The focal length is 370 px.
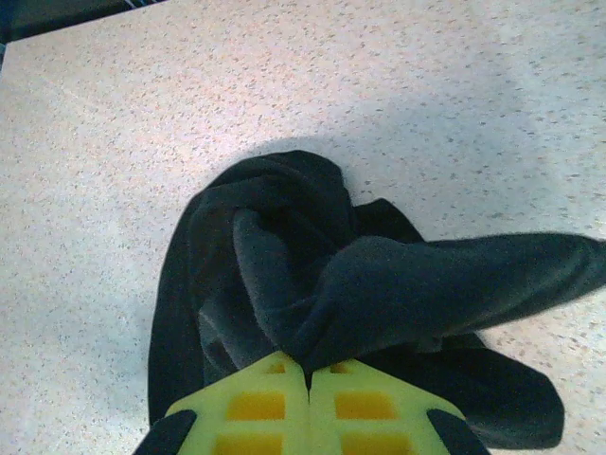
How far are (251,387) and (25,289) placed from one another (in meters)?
0.539

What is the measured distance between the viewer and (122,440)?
0.381 meters

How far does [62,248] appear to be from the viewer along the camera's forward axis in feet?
1.521

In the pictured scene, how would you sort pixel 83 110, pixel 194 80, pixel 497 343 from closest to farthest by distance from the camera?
pixel 497 343 → pixel 194 80 → pixel 83 110

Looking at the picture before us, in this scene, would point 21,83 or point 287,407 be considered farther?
point 21,83

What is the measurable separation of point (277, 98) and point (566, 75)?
9.97 inches

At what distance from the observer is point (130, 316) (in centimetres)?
40.6

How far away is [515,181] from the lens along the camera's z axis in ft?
0.950

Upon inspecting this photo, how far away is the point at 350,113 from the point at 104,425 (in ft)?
1.355

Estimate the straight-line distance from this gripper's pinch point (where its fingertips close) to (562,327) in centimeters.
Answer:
25.2

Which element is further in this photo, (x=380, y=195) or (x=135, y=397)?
(x=135, y=397)

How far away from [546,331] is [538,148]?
0.457 ft

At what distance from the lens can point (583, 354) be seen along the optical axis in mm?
255

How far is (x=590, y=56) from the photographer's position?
11.24 inches

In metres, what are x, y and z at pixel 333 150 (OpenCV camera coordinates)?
(0.028, -0.077, 0.351)

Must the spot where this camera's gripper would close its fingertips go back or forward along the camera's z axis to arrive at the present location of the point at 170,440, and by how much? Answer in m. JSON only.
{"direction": "back", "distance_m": 0.037}

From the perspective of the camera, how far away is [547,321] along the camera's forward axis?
0.873 feet

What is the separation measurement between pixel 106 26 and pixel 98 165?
206 mm

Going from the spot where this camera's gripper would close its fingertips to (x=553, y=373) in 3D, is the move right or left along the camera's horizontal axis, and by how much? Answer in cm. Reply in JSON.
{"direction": "right", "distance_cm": 17.5}

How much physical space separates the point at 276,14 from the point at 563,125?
303 mm

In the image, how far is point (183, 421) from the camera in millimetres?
61

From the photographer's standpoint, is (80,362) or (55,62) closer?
(80,362)

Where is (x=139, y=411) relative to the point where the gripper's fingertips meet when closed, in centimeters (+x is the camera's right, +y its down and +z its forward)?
(-17.2, 15.2, 28.7)

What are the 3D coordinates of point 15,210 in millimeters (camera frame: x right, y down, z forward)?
(-403, -28, 512)

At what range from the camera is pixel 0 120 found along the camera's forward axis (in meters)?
0.562

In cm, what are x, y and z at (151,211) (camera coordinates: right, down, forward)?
(-17.4, -2.2, 42.0)

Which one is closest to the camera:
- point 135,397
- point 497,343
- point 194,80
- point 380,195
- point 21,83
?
point 497,343
